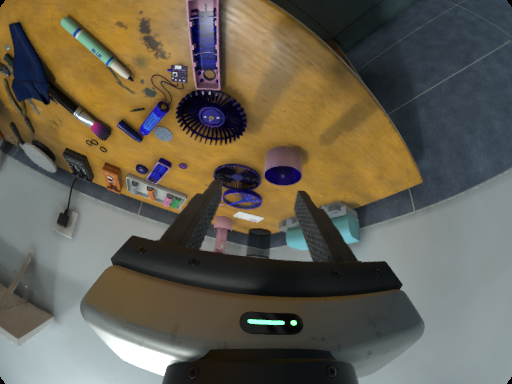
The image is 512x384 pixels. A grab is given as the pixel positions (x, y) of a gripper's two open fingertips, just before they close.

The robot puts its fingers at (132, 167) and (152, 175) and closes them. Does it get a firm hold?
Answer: No

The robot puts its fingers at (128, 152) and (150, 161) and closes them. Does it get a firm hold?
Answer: No

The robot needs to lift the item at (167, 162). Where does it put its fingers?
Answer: [[148, 164], [170, 174]]

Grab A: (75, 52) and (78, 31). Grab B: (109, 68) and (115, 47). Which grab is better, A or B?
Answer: B

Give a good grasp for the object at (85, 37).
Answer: [[86, 54], [104, 30]]

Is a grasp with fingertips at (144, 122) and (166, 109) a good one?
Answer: No

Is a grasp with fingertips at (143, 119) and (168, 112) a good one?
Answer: No

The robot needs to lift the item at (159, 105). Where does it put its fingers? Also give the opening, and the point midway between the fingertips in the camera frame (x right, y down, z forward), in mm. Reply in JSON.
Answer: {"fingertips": [[143, 108], [166, 123]], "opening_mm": 40, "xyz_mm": [-137, -103, 219]}

